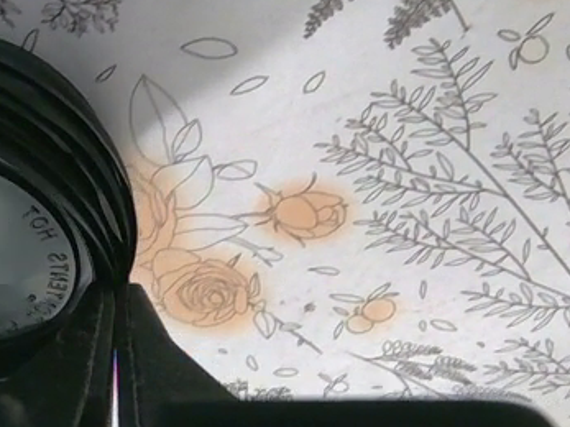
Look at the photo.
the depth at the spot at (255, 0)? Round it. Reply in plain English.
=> It's roughly 15 cm from the lens.
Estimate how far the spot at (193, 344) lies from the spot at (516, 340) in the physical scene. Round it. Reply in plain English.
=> 10 cm or so.
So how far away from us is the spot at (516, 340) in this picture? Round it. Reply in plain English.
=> It's roughly 24 cm from the lens.
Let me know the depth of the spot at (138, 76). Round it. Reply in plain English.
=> It's about 16 cm away.
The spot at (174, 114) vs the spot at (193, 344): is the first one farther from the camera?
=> No.
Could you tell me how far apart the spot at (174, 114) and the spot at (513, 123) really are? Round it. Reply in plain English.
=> I'd say 8 cm.
